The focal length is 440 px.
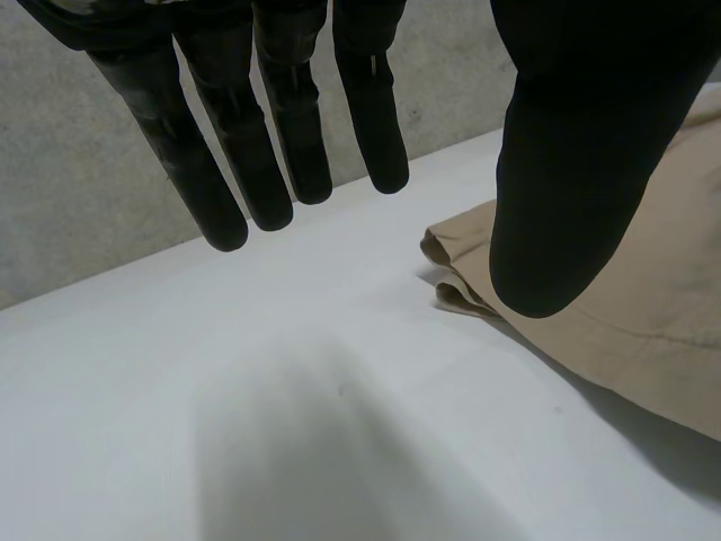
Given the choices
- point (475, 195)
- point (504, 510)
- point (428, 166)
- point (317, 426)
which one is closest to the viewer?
point (504, 510)

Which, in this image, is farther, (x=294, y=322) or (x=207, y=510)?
(x=294, y=322)

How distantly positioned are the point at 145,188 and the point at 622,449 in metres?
0.663

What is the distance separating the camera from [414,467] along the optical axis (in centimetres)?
21.1

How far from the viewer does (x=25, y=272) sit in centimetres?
62.2

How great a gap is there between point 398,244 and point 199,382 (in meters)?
0.236

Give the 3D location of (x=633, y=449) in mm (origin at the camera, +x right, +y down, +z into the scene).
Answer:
(120, 77, 193)

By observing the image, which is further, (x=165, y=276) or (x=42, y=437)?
(x=165, y=276)

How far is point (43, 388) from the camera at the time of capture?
365 millimetres

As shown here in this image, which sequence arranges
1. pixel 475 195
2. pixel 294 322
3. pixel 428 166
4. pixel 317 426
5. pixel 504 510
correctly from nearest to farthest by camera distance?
pixel 504 510 < pixel 317 426 < pixel 294 322 < pixel 475 195 < pixel 428 166

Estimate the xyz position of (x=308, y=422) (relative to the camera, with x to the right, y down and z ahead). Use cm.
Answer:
(-3.1, 8.5, 25.5)

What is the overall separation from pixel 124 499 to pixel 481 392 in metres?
0.200

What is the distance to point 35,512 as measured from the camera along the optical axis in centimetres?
24.2

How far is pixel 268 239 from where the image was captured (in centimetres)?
58.6

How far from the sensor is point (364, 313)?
0.347 metres

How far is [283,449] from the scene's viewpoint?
0.789 feet

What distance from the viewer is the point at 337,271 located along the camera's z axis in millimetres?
434

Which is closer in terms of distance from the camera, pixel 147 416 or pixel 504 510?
pixel 504 510

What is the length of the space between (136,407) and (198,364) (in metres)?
0.051

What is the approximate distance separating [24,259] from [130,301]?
24.6 centimetres

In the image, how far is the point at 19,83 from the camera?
561 millimetres

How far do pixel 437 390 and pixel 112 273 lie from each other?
0.564 meters

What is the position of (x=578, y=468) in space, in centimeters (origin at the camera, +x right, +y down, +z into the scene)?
(9.5, 8.5, 19.1)
